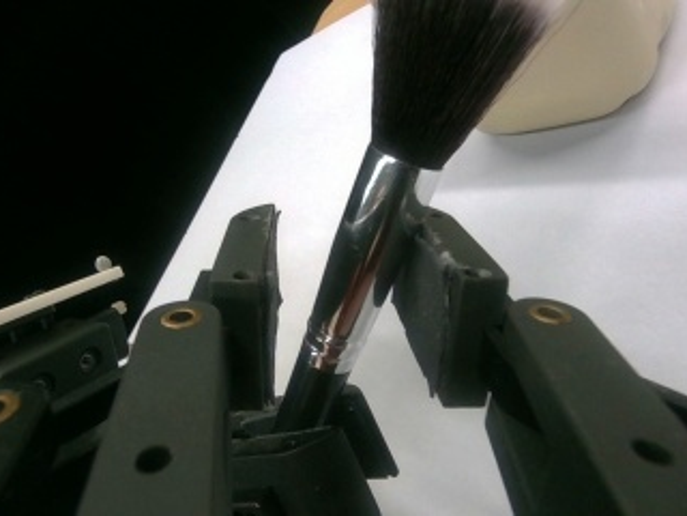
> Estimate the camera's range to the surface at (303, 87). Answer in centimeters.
46.8
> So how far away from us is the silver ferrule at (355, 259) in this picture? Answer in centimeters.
9.0
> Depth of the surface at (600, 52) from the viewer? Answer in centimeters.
18.0
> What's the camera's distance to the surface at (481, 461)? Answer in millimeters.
174
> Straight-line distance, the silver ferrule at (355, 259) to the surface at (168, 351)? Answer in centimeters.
3.9
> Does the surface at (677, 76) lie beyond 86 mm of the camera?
yes
